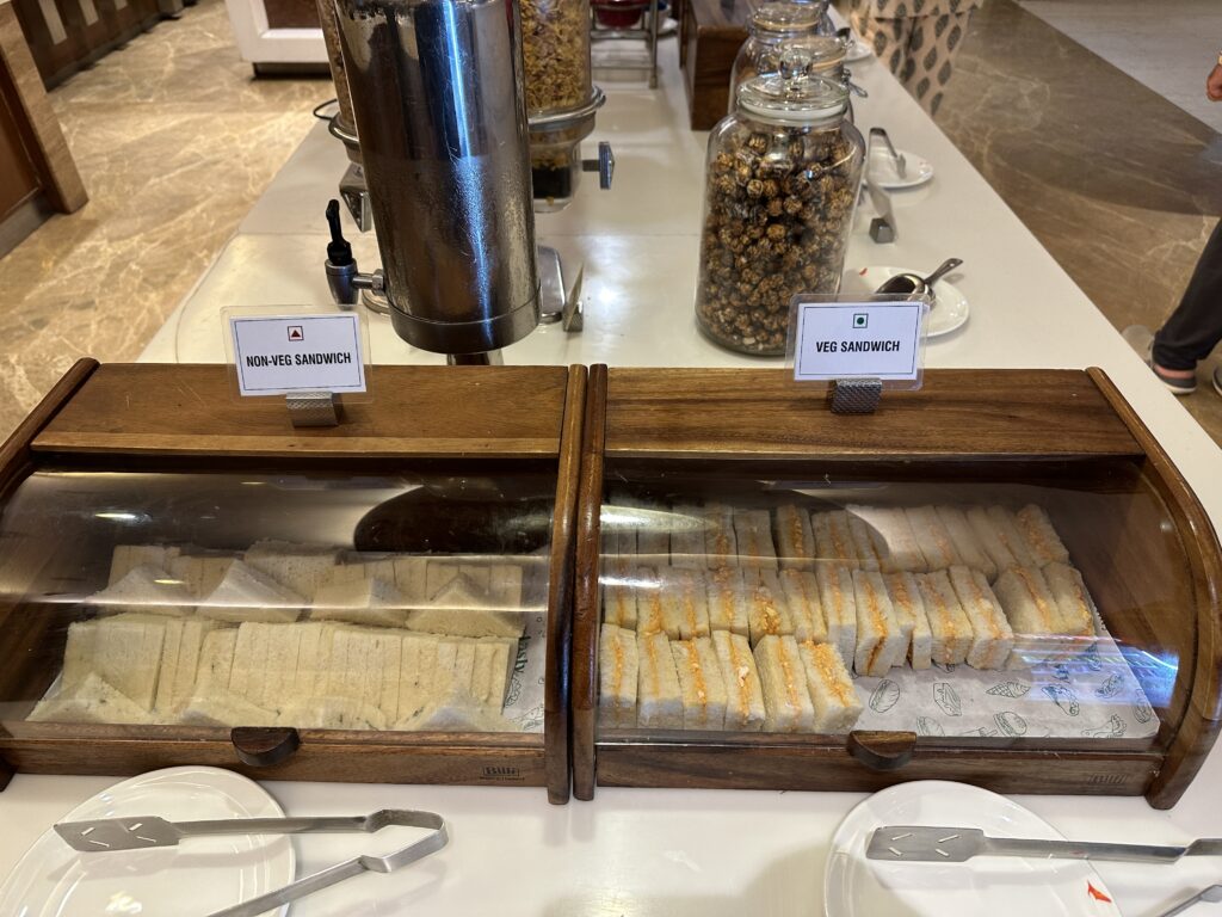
> What distance is there between the glass jar with lid at x=776, y=204 and the white bread sandwich at x=91, y=706? Tell me briefly.
64.8 centimetres
> What distance is there between the glass lid of display case at x=893, y=604 and the white ceramic plate at x=943, y=290? Tell me briefly.
49.5 centimetres
> What distance is there between the metal serving tong at x=180, y=830 and the serving spoon at x=918, y=281? Tell me briefly.
85.5 centimetres
> What distance is there between point x=849, y=406 and point x=908, y=318? Tell me briefly.
7.4 centimetres
> What distance is there between point x=1116, y=631 and point x=267, y=364? Tell me briefly.
62.3 centimetres
> Depth reading at the white bread sandwich at x=91, y=706? Tell me briefly.
73.3 centimetres or so.
> What distance is the white ceramic plate at x=943, y=290 from the camera at? Tell me briefly.
Somewhere near 115.8 centimetres.
